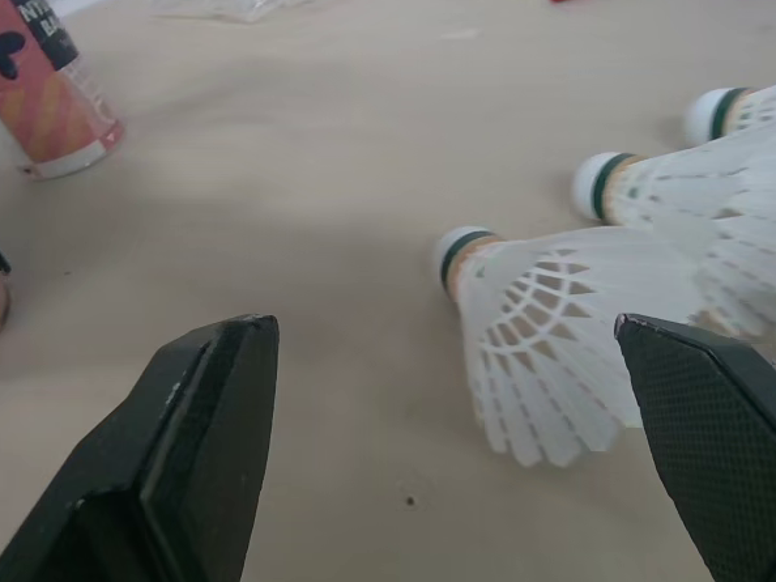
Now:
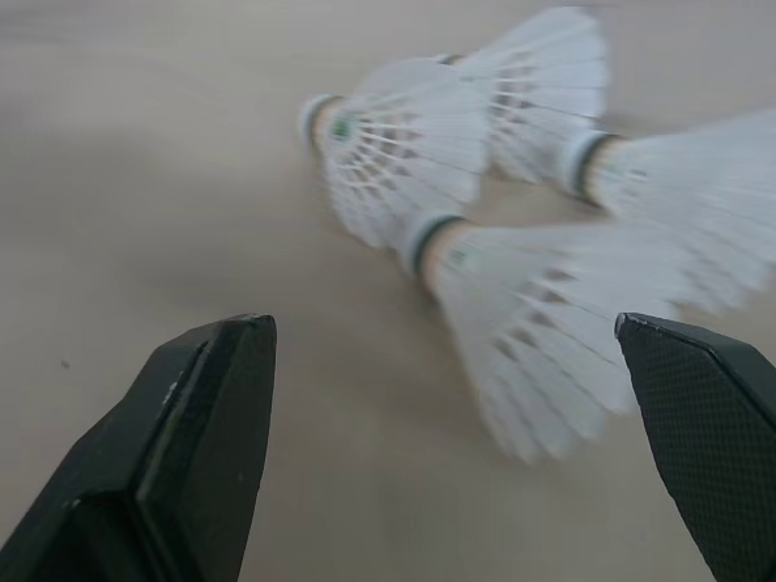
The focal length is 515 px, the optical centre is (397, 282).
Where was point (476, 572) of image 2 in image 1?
out of view
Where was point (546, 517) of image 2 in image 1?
out of view
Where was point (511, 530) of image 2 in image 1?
out of view
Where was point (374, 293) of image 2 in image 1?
hidden
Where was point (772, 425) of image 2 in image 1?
on the gripper
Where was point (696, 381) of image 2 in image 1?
on the gripper
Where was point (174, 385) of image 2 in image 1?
on the gripper
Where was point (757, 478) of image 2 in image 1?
on the gripper
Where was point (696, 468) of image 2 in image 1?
on the gripper
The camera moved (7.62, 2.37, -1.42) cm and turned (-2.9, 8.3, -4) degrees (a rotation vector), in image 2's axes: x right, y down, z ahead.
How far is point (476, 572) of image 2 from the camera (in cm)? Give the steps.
In image 1: out of view, so can't triangulate
Depth by eye ≈ 9.5 cm
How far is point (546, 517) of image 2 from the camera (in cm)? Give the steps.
In image 1: out of view, so can't triangulate
Depth by eye ≈ 10.4 cm
